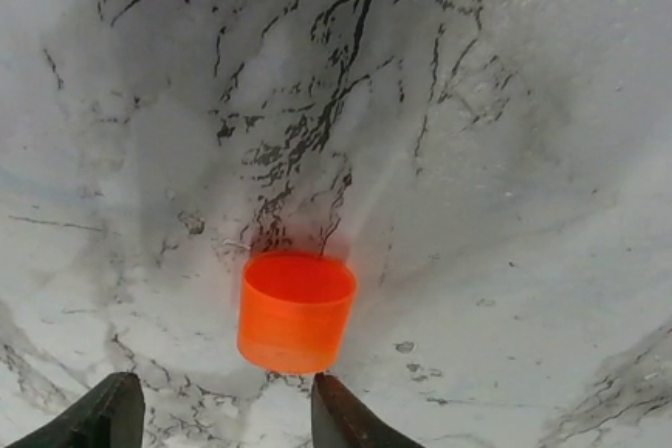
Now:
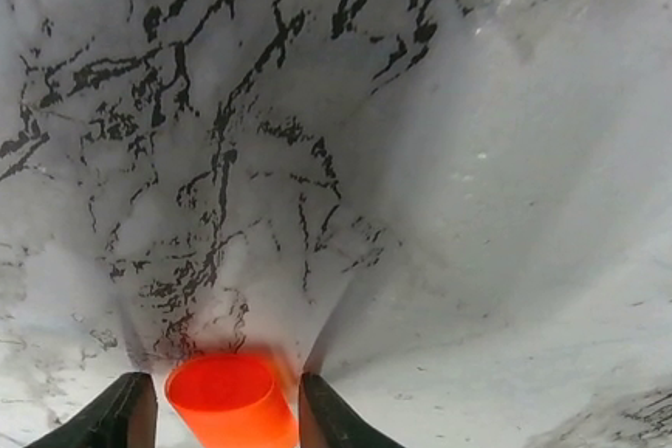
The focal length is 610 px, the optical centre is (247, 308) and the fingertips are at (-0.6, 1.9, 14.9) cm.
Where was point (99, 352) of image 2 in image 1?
[182, 242]
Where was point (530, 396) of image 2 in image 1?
[616, 302]
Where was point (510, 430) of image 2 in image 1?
[585, 349]
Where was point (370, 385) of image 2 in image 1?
[455, 287]
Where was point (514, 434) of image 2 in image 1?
[589, 355]
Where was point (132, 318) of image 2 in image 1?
[227, 194]
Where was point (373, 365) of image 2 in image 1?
[464, 259]
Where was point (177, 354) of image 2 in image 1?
[262, 244]
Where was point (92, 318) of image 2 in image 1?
[184, 195]
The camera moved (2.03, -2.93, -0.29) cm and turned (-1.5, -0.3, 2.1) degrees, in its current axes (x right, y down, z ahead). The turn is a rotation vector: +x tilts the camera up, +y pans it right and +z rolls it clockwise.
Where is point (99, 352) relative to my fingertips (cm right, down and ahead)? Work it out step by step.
In image 1: (182, 242)
Lens distortion: small
Corrected for the turn = (182, 242) rotated by (1.5, 0.3, -2.1) degrees = (182, 228)
Shift in y = 228 − 352 = -124 px
Pixels from centre = 228 − 308 = -80 px
Depth = (focal length × move down − pixels from centre × move ahead) / shift = (610 × (-2.93) − (-80) × (-0.29)) / (-124) = (-1787.3 − 23.2) / (-124) = -1810.5 / (-124) = 14.6 cm
Right of the camera = (x − centre x) × depth / focal length = (99 − 247) × 14.6 / 610 = -3.5 cm
Down from the camera = (y − centre y) × depth / focal length = (352 − 308) × 14.6 / 610 = 1.1 cm
Offset = (right, down, depth) − fingertips = (-3.5, 1.1, 14.6) − (-0.6, 1.9, 14.9) = (-2.9, -0.8, -0.3) cm
Is that point where the fingertips would close? maybe
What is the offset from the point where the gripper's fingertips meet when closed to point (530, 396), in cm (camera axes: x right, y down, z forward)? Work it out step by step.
In image 1: (616, 302)
Lens distortion: small
Corrected for the turn = (616, 302) rotated by (1.5, 0.3, -2.1) degrees = (620, 272)
Shift in y = 272 − 396 = -124 px
Pixels from centre = 272 − 308 = -36 px
Depth = (focal length × move down − pixels from centre × move ahead) / shift = (610 × (-2.93) − (-36) × (-0.29)) / (-124) = (-1787.3 − 10.44) / (-124) = -1797.74 / (-124) = 14.5 cm
Right of the camera = (x − centre x) × depth / focal length = (530 − 247) × 14.5 / 610 = 6.7 cm
Down from the camera = (y − centre y) × depth / focal length = (396 − 308) × 14.5 / 610 = 2.1 cm
Offset = (right, down, depth) − fingertips = (6.7, 2.1, 14.5) − (-0.6, 1.9, 14.9) = (7.3, 0.2, -0.4) cm
Is that point where the fingertips would close? no
